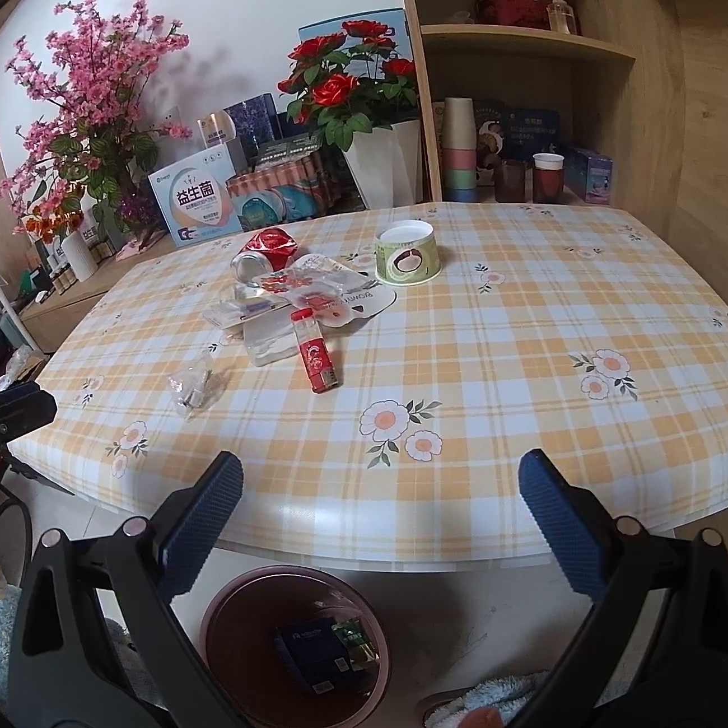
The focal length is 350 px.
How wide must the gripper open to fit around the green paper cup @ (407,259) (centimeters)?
7.4 centimeters

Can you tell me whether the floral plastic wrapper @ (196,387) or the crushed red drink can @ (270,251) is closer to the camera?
the floral plastic wrapper

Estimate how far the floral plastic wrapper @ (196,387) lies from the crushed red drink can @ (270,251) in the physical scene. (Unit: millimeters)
229 millimeters

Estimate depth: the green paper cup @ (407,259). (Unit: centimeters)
38.3 centimeters

